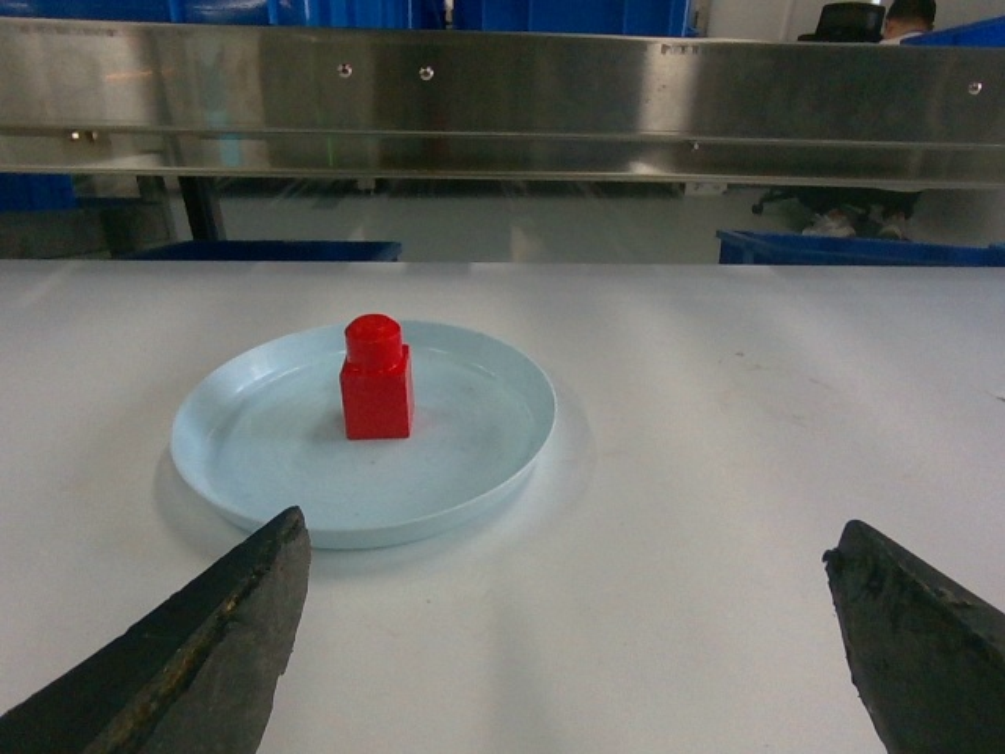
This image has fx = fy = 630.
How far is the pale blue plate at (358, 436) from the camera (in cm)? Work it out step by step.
Actual size ≈ 17.8 cm
Opposite edges: (171, 445), (552, 427)
Size in pixels = sqrt((552 - 171)^2 + (445 - 427)^2) = 381 px
Depth = focal length * actual size / size in pixels = 630 * 17.8 / 381 = 29.4 cm
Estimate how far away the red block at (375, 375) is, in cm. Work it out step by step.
Actual size ≈ 6.2 cm
Opposite edges: (371, 314), (380, 438)
Size in pixels = sqrt((380 - 371)^2 + (438 - 314)^2) = 124 px
Depth = focal length * actual size / size in pixels = 630 * 6.2 / 124 = 31.5 cm
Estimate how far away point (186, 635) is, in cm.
6.9
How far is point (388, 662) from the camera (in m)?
0.218
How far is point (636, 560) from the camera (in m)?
0.261
